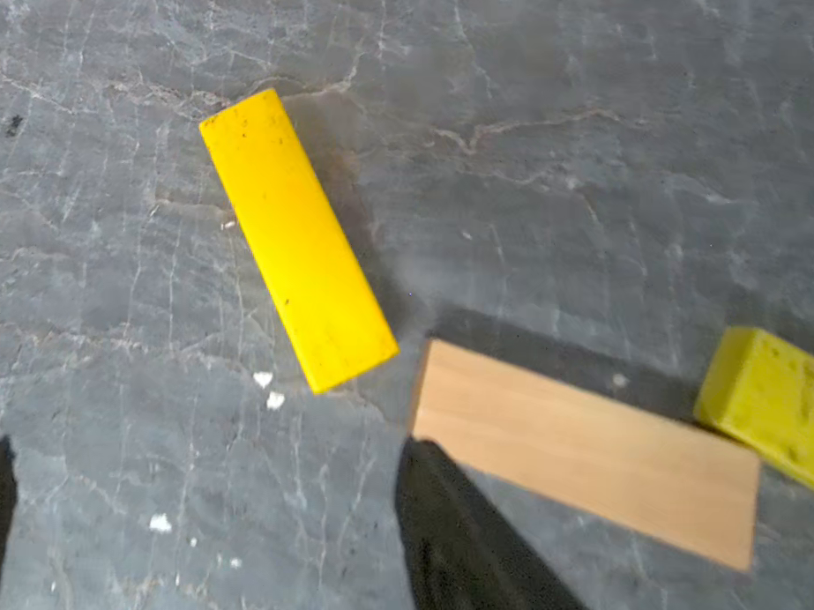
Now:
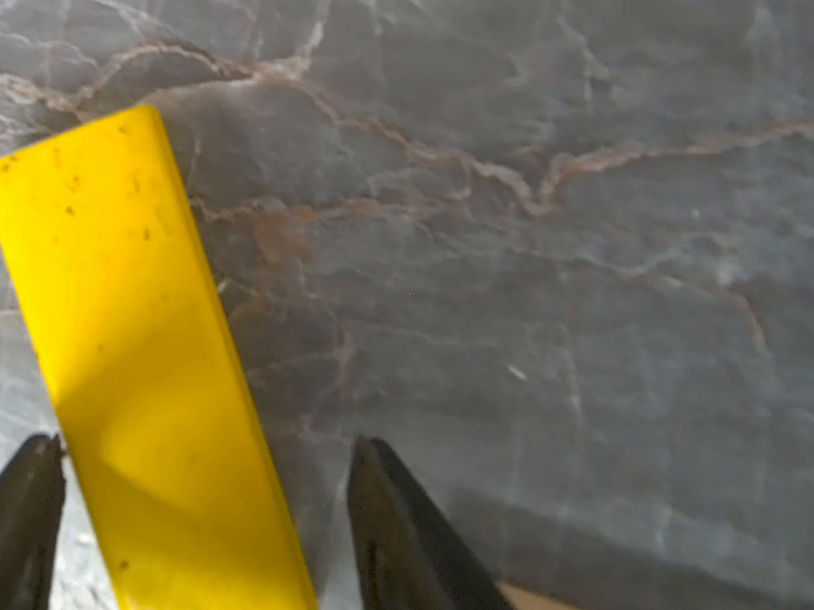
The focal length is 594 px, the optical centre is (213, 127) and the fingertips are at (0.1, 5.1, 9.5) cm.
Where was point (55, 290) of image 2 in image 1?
[235, 167]
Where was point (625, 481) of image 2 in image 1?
[532, 294]
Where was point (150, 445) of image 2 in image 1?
[293, 243]
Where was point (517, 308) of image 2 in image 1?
[463, 202]
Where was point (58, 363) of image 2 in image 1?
[240, 202]
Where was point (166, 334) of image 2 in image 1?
[294, 187]
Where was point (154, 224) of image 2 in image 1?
[283, 136]
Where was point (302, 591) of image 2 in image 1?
[382, 320]
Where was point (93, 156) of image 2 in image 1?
[252, 110]
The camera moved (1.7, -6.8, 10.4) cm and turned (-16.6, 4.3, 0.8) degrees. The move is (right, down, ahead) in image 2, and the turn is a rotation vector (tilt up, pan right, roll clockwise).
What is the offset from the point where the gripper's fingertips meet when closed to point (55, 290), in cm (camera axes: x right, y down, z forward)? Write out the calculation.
In image 1: (235, 167)
Lens distortion: small
With the camera's turn undone = (235, 167) rotated by (16.6, -4.3, -0.8) degrees = (189, -7)
Parallax in y = -7 - 290 = -297 px
Pixels from centre = -7 - 127 = -134 px
Depth = (focal length · move down - pixels from centre · move ahead) / parallax = (594 · (-6.8) - (-134) · 10.4) / (-297) = (-4039.2 - (-1393.6)) / (-297) = -2645.6 / (-297) = 8.9 cm
Right of the camera = (x - centre x) · depth / focal length = (55 - 213) · 8.9 / 594 = -2.4 cm
Down from the camera = (y - centre y) · depth / focal length = (290 - 127) · 8.9 / 594 = 2.4 cm
Offset = (right, down, depth) - fingertips = (-2.4, 2.4, 8.9) - (0.1, 5.1, 9.5) = (-2.5, -2.7, -0.6) cm
Between the fingers? no
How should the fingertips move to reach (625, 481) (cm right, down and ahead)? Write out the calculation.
In image 1: (532, 294)
Lens distortion: small
With the camera's turn undone = (532, 294) rotated by (16.6, -4.3, -0.8) degrees = (467, 111)
Parallax in y = 111 - 481 = -370 px
Pixels from centre = 111 - 127 = -16 px
Depth = (focal length · move down - pixels from centre · move ahead) / parallax = (594 · (-6.8) - (-16) · 10.4) / (-370) = (-4039.2 - (-166.4)) / (-370) = -3872.8 / (-370) = 10.5 cm
Right of the camera ≈ 7.3 cm
Down from the camera ≈ 5.9 cm
Offset = (right, down, depth) - fingertips = (7.3, 5.9, 10.5) - (0.1, 5.1, 9.5) = (7.2, 0.8, 1.0) cm
Between the fingers? no
